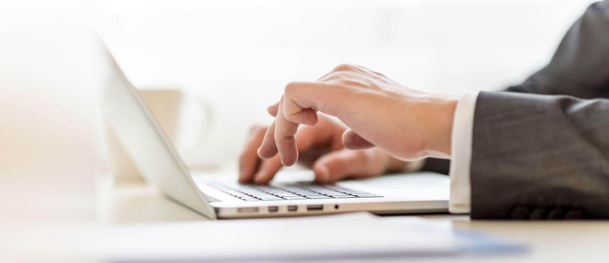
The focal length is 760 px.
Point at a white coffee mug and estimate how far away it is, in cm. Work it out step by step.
Position in the image: (172, 121)
Opposite edges: (109, 164), (204, 100)
Apparent size = √((204 − 109)² + (164 − 100)²) = 115 px
True size ≈ 15.3 cm
Depth = focal length × true size / apparent size = 760 × 15.3 / 115 = 101.1 cm
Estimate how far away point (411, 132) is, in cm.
59.5
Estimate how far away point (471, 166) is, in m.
0.554
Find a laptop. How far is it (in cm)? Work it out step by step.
Position in the image: (253, 195)
Opposite edges: (102, 113), (446, 210)
Apparent size = √((446 − 102)² + (210 − 113)²) = 357 px
True size ≈ 29.7 cm
Depth = focal length × true size / apparent size = 760 × 29.7 / 357 = 63.2 cm
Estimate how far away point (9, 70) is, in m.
0.399
